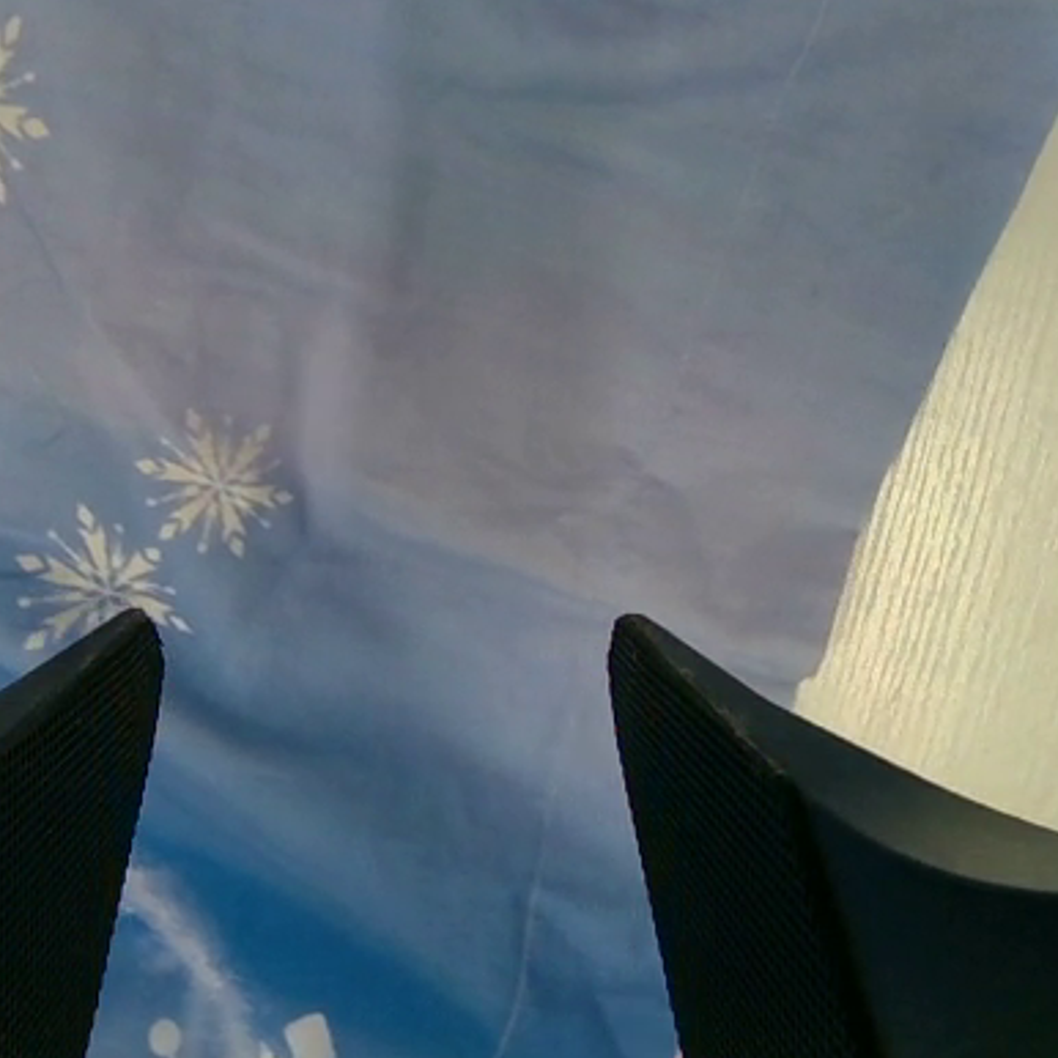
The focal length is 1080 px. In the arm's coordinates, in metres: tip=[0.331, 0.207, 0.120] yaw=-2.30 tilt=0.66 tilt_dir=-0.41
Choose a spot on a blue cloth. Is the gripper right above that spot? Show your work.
Blue cloth: pixel (390, 267)
Where the gripper would land: (488, 481)
Error right in the picture ~ -0.021 m
Error up in the picture ~ 0.047 m
Picture right, in the arm's axes = (cos(yaw), sin(yaw)) = (cos(-2.30), sin(-2.30)) = (-0.666, -0.746)
Picture up, in the arm's axes = (-sin(yaw), cos(yaw)) = (0.746, -0.666)
Move = error right * picture right + error up * picture up = -0.021 * (-0.666, -0.746) + 0.047 * (0.746, -0.666) = (0.049, -0.016) m
Target = tip + move = (0.331, 0.207) + (0.049, -0.016) = (0.380, 0.191) m
Length of the move = sqrt(0.049**2 + (-0.016)**2) = 0.052 m
Lined up (within 0.02 m)? 0.052 >= 0.02, so no
